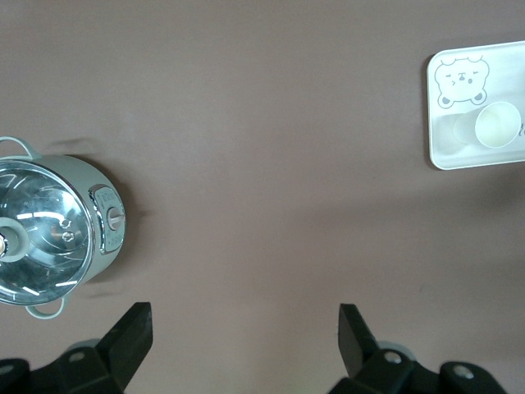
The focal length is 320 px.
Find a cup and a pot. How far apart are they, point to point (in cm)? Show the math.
Cup: at (493, 125), depth ≈ 59.6 cm
Pot: at (62, 217), depth ≈ 56.3 cm
Difference in the image plane ≈ 81.2 cm
Depth difference = 59.6 − 56.3 = 3.3 cm
Distance = √(difference in the image plane² + depth difference²) = √(81.2² + 3.3²) = 81.3 cm
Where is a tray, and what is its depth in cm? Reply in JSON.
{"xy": [467, 78], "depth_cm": 59.6}
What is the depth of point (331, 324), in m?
0.675
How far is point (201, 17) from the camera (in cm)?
57.9
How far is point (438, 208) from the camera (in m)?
0.638
